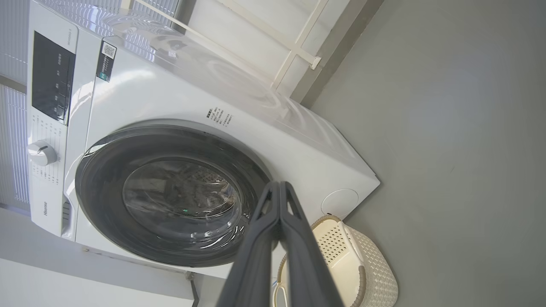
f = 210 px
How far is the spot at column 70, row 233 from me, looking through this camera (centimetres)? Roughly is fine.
Its depth is about 50 centimetres.
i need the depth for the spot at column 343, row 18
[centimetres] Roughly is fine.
That's 101 centimetres.
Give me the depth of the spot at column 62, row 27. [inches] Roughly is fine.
12 inches from the camera.
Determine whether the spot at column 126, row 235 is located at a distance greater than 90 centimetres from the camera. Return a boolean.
False
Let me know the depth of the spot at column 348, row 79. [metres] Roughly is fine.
Close to 0.90 metres.
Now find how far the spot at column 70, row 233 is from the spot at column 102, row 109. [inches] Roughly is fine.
Around 14 inches, point to point.
